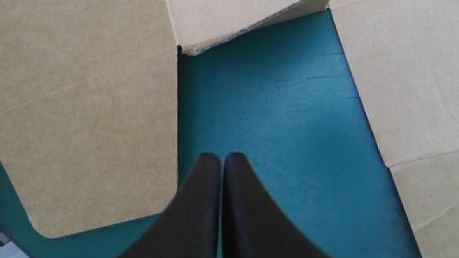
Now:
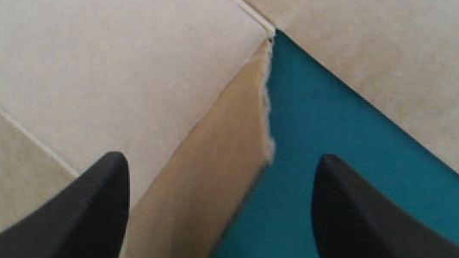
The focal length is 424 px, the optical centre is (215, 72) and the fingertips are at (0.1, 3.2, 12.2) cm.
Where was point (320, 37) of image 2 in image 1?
[348, 24]
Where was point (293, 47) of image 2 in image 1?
[330, 21]
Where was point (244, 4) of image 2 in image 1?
out of view
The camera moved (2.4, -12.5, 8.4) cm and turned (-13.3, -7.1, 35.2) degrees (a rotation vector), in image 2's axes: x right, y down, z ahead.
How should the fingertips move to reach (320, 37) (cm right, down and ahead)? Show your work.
Same point in image 1: (348, 24)
Lens distortion: small
Without the rotation = (348, 24) rotated by (13.3, 7.1, -35.2) degrees = (327, -174)
Disparity in y = -174 - 37 = -211 px
Pixels from centre = -174 - 72 = -246 px
Depth = (focal length * move down - pixels from centre * move ahead) / disparity = (424 * (-12.5) - (-246) * 8.4) / (-211) = (-5300 - (-2066.4)) / (-211) = -3233.6 / (-211) = 15.3 cm
Right of the camera = (x - centre x) * depth / focal length = (320 - 215) * 15.3 / 424 = 3.8 cm
Down from the camera = (y - centre y) * depth / focal length = (37 - 72) * 15.3 / 424 = -1.3 cm
From the fingertips = (right, down, depth) - fingertips = (3.8, -1.3, 15.3) - (0.1, 3.2, 12.2) = (3.7, -4.5, 3.1) cm
Between the fingers? no
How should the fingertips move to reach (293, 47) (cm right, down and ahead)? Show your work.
Same point in image 1: (330, 21)
Lens distortion: small
Without the rotation = (330, 21) rotated by (13.3, 7.1, -35.2) degrees = (308, -164)
Disparity in y = -164 - 47 = -211 px
Pixels from centre = -164 - 72 = -236 px
Depth = (focal length * move down - pixels from centre * move ahead) / disparity = (424 * (-12.5) - (-236) * 8.4) / (-211) = (-5300 - (-1982.4)) / (-211) = -3317.6 / (-211) = 15.7 cm
Right of the camera = (x - centre x) * depth / focal length = (293 - 215) * 15.7 / 424 = 2.9 cm
Down from the camera = (y - centre y) * depth / focal length = (47 - 72) * 15.7 / 424 = -0.9 cm
From the fingertips = (right, down, depth) - fingertips = (2.9, -0.9, 15.7) - (0.1, 3.2, 12.2) = (2.8, -4.1, 3.5) cm
Between the fingers? no
